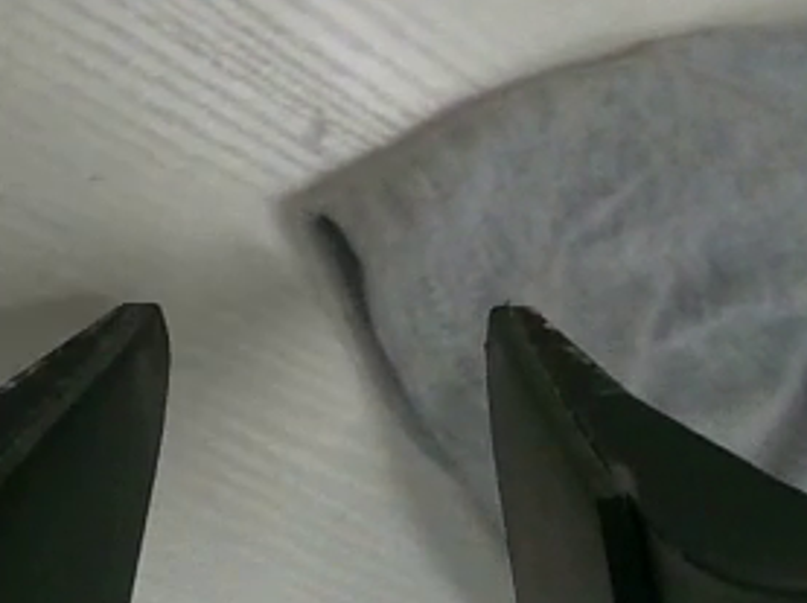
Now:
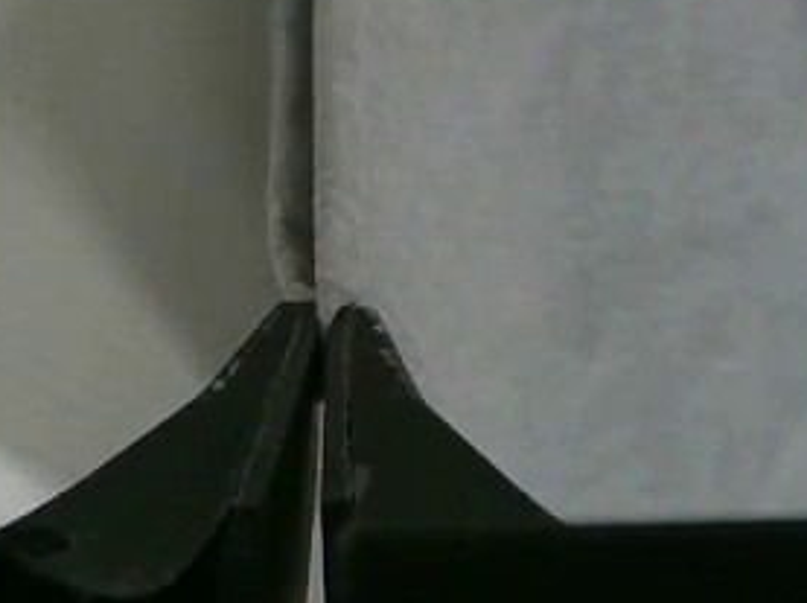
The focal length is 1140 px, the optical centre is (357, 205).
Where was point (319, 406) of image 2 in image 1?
on the gripper
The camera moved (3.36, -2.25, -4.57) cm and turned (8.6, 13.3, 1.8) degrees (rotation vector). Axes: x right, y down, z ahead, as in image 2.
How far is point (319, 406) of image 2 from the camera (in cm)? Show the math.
Same point in image 1: it moves with the camera, so can't triangulate
Depth by eye ~ 11.2 cm
